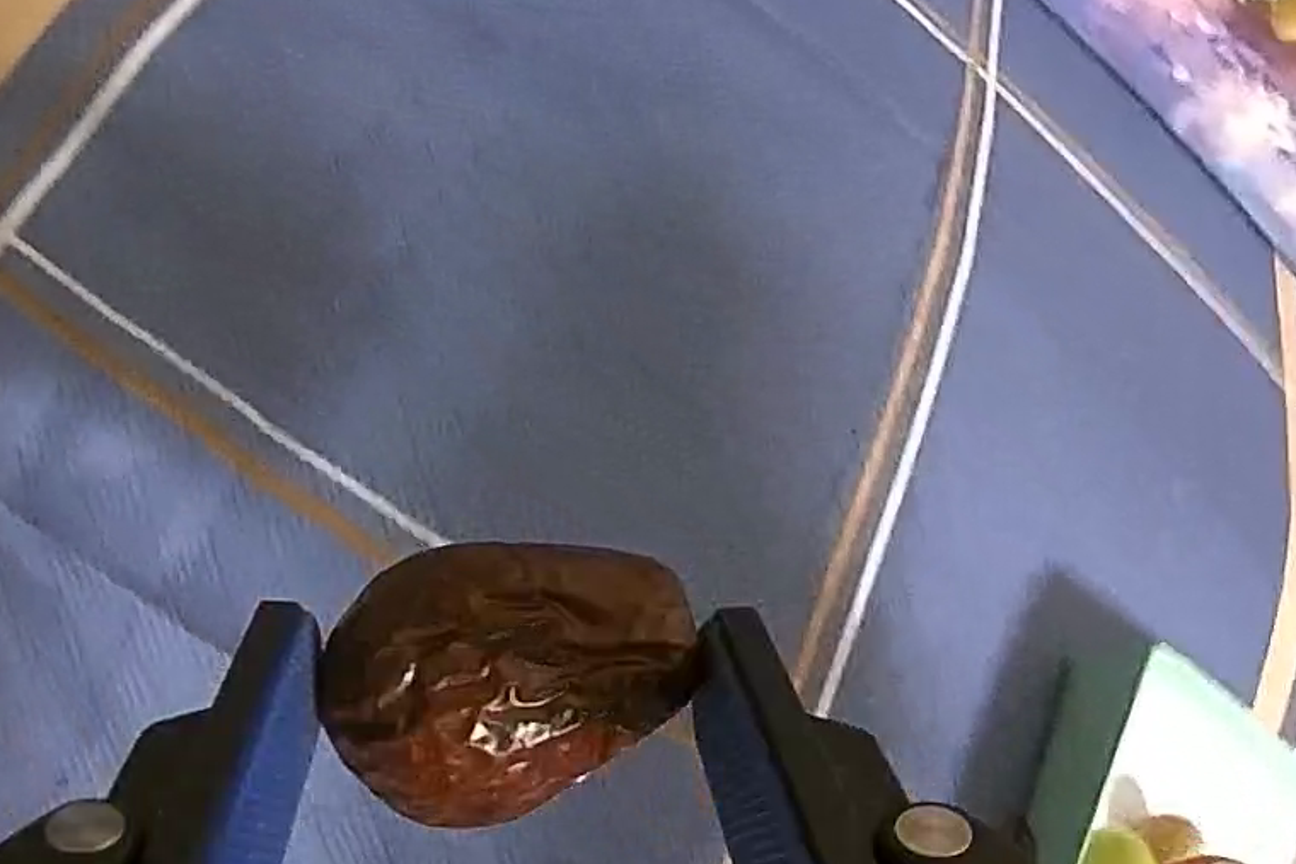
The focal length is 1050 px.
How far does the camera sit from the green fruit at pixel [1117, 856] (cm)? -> About 20.1 cm.
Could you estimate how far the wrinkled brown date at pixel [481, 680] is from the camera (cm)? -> About 10.5 cm.
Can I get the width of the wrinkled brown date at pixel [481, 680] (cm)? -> About 4.1 cm.
